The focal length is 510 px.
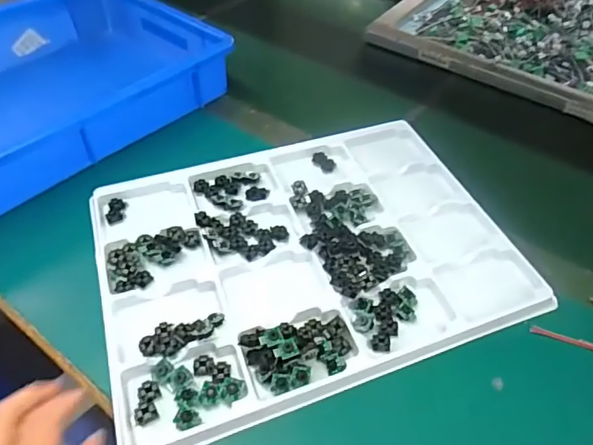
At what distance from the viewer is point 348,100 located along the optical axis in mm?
686

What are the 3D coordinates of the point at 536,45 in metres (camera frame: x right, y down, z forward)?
(0.333, -0.244, 0.672)

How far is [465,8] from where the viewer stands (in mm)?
787

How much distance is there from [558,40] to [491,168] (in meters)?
0.29

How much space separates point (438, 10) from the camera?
0.80 meters

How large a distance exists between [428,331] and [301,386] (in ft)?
0.37

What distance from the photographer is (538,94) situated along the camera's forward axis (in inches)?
25.60

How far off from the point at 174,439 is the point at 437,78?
1.889 ft

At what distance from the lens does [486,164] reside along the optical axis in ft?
1.75

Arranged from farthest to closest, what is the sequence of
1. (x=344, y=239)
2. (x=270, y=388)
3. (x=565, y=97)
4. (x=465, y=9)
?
(x=465, y=9) → (x=565, y=97) → (x=344, y=239) → (x=270, y=388)

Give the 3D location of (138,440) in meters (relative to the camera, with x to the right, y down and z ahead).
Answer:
(-0.109, 0.152, 0.366)

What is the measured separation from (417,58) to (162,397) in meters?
0.57

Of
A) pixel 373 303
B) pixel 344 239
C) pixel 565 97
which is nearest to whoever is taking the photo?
pixel 373 303

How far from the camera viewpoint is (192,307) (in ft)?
1.43

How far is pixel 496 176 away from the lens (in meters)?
0.52

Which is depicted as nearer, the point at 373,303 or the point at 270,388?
the point at 270,388

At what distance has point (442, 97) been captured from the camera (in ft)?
2.34

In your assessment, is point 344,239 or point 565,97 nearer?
point 344,239

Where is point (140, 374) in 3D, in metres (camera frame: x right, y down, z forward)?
(-0.118, 0.115, 0.398)

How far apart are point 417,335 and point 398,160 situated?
0.22 metres

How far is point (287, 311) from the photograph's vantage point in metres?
0.43

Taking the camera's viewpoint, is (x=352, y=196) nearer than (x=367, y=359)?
No
